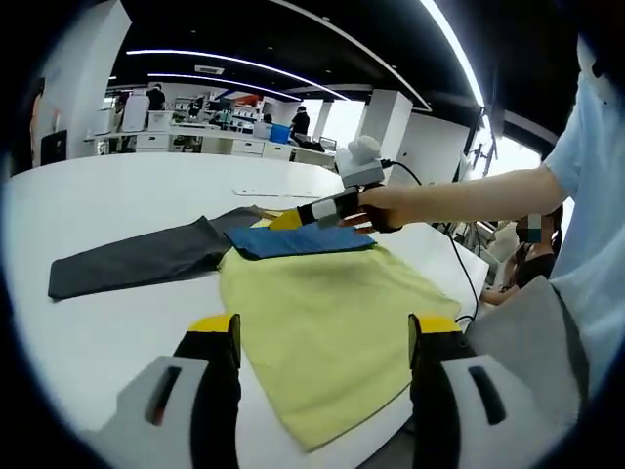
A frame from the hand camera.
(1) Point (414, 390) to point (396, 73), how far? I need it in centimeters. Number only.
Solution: 423.5
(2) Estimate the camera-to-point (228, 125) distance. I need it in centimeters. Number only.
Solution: 463.0
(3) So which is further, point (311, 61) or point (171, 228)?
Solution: point (311, 61)
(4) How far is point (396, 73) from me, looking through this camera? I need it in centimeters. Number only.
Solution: 280.8
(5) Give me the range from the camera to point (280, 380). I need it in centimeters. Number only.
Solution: 14.6
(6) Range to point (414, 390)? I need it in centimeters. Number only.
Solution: 6.5
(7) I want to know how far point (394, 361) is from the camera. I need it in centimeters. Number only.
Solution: 19.3
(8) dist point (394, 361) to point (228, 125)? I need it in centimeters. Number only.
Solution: 594.2
